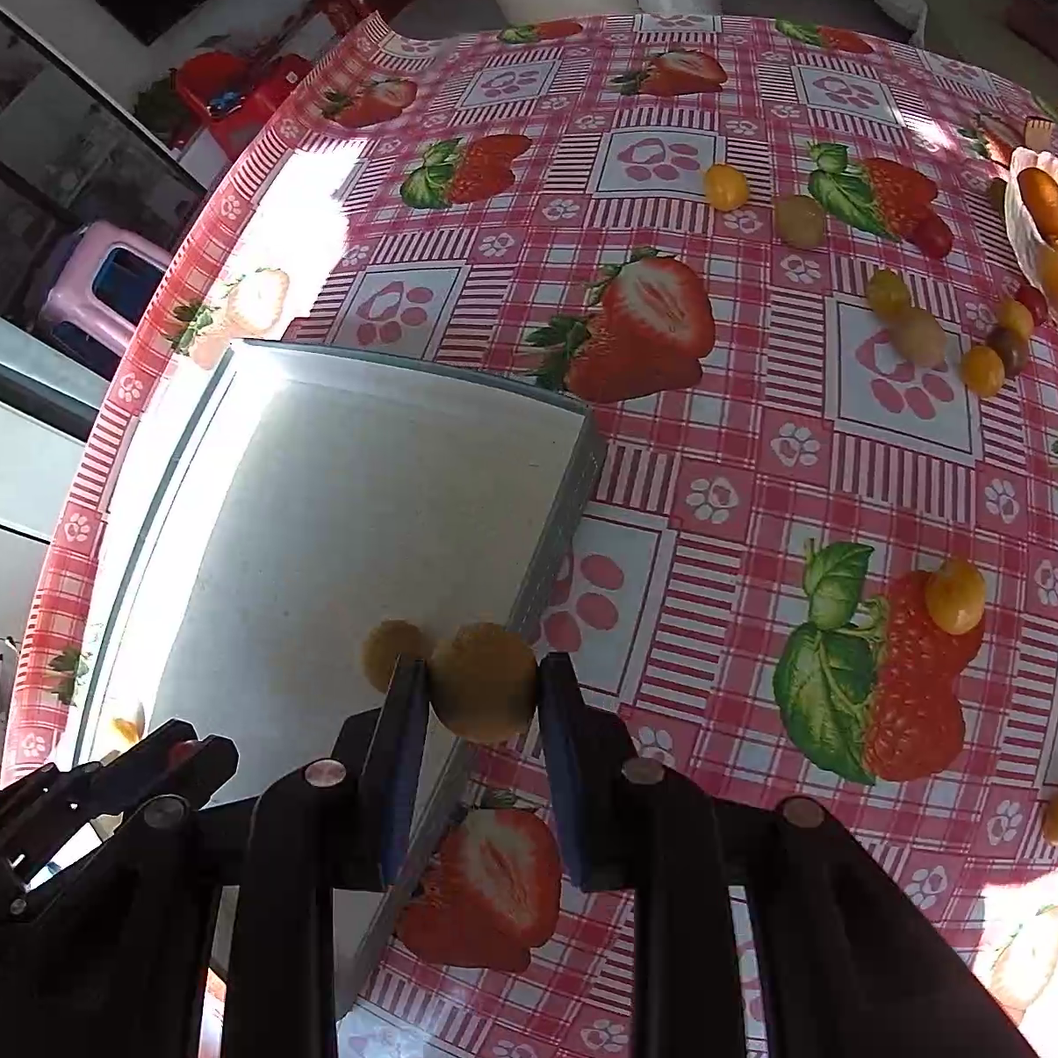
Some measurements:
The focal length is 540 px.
Q1. the dull yellow-brown fruit near (485, 666) how wide
Use centimeters. Number only.
A1. 2

Q2. Which one is farther, camera-wise: the yellow tomato near (724, 187) or the dull yellow-brown fruit near (485, 666)?
A2. yellow tomato

Q3. From where this photo was taken, how far away is the red strawberry-print cloth? Use centimeters. Number only.
A3. 18

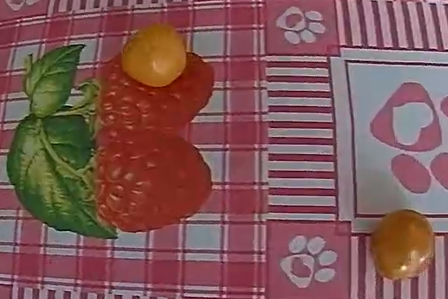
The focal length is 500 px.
Q4. From where this photo was taken, how far away is the yellow tomato near (154, 57)? Use centimeters. Number only.
A4. 17

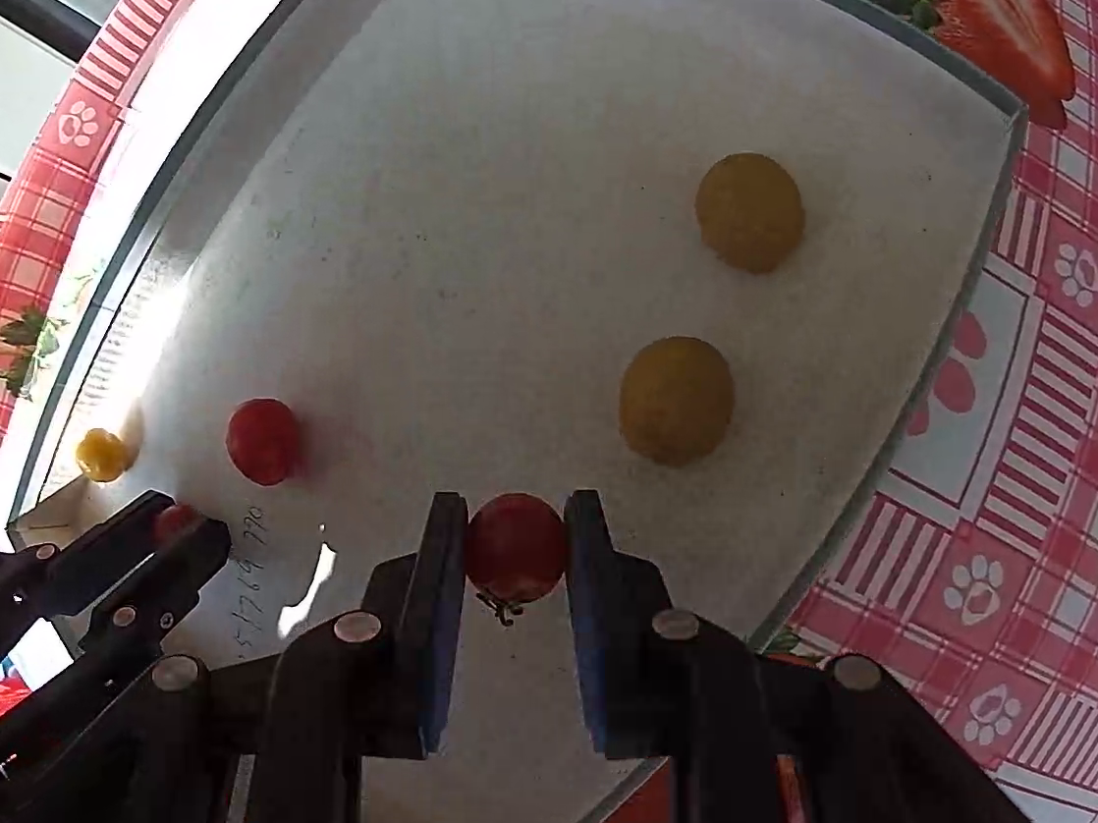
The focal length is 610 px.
Q5. From where this photo was taken, how far away is the dull yellow-brown fruit near (676, 392)? Use centimeters. Number only.
A5. 12

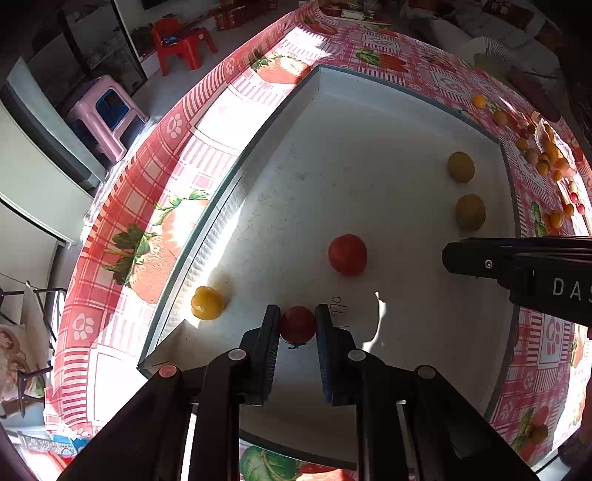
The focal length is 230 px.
Q6. From where this photo was taken, how far away is the red tomato near (348, 254)? Use centimeters. Number only.
A6. 12

